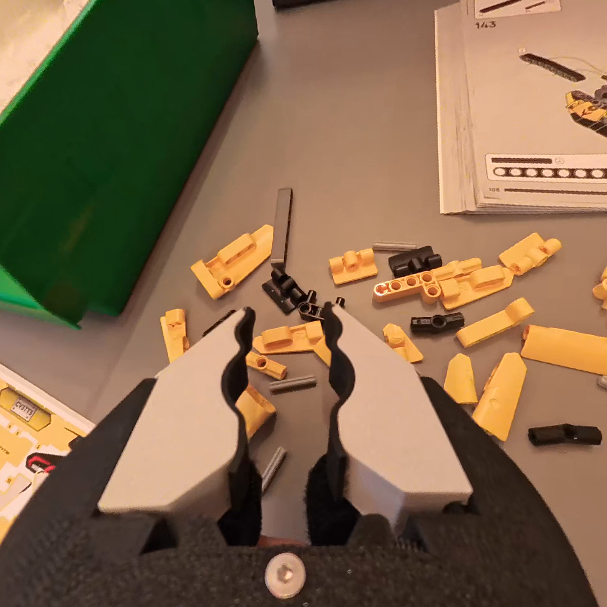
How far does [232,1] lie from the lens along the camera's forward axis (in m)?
0.255

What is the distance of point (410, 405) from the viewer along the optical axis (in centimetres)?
8.3

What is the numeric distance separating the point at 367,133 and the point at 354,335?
177 mm

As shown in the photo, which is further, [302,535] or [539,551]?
[302,535]

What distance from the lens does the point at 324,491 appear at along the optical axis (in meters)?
0.142

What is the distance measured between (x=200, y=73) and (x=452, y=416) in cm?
25.1

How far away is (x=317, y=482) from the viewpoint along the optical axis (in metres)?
0.144

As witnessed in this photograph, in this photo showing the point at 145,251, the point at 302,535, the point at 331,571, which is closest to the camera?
the point at 331,571

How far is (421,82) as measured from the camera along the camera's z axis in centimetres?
25.3

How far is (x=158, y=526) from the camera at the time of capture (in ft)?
0.179

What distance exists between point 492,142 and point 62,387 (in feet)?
0.939

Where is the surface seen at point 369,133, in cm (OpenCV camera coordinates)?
(4.3, -11.0, 23.9)

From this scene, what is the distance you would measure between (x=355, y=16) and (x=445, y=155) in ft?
0.542

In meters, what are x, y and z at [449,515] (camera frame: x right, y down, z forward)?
(0.027, 0.039, 0.058)

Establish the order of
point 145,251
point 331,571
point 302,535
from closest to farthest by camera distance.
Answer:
point 331,571, point 302,535, point 145,251

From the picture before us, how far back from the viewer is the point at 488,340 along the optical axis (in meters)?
0.164

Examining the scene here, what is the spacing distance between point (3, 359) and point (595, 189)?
0.348 m

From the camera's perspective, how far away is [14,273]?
0.428 ft

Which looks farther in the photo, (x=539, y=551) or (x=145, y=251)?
(x=145, y=251)

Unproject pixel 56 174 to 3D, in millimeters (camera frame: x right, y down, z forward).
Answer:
(-102, -52, 143)

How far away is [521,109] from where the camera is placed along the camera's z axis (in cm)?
22.3

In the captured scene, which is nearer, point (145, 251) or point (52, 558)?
point (52, 558)

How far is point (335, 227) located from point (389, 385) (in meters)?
0.135
